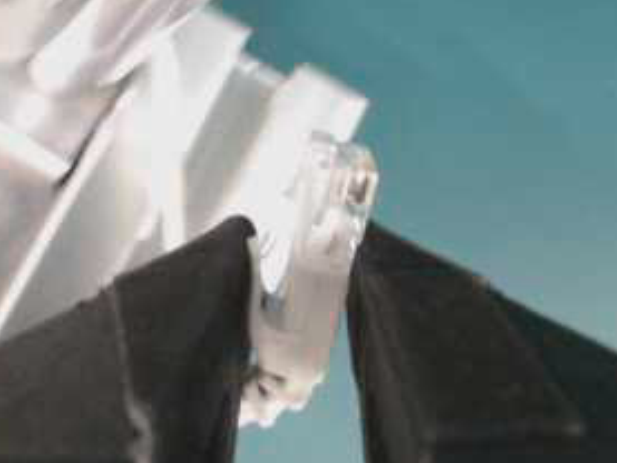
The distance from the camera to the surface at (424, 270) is 0.127 metres.
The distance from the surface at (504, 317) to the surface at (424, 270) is 0.017 metres.
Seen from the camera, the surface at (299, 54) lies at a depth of 0.226 metres.
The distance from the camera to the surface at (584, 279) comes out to 0.238 metres.
